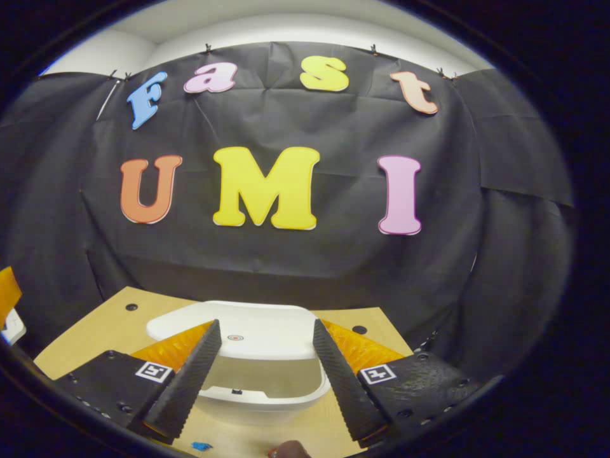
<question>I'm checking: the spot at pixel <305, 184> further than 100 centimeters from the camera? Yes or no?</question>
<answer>No.</answer>
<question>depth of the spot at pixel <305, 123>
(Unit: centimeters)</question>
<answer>About 61.0 centimeters from the camera.</answer>
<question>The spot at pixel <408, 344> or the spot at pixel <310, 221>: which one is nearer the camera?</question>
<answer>That would be the spot at pixel <310, 221>.</answer>
